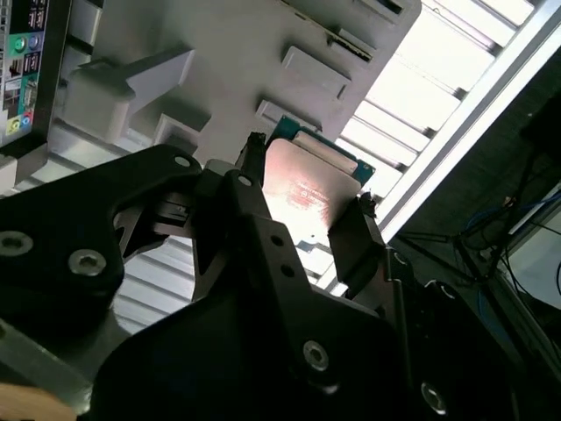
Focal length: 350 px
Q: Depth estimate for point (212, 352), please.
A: approx. 6.3 centimeters
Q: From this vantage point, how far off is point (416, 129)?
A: approx. 31.6 centimeters
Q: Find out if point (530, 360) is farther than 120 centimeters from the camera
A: no
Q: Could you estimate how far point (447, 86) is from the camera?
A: approx. 29.3 centimeters
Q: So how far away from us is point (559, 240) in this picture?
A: approx. 117.9 centimeters
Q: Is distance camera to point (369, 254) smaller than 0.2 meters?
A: yes
